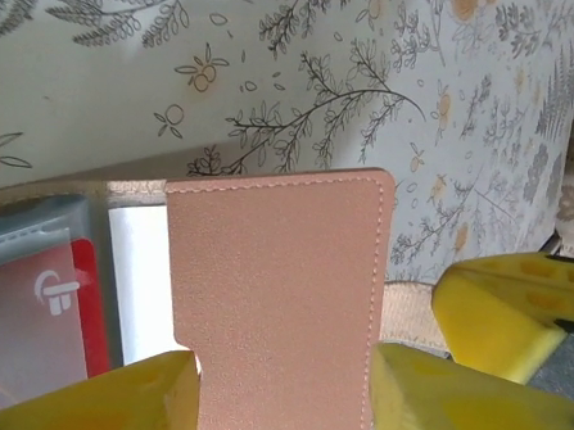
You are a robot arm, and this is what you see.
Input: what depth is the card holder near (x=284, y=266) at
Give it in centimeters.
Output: about 13.0 centimeters
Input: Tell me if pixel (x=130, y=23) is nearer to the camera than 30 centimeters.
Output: yep
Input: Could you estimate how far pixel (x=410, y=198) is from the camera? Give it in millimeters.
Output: about 268 millimeters
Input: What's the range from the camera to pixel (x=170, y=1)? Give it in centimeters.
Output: about 12.7 centimeters
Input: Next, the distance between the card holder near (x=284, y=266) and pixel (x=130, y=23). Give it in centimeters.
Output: about 7.2 centimeters
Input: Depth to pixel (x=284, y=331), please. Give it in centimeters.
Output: about 13.6 centimeters
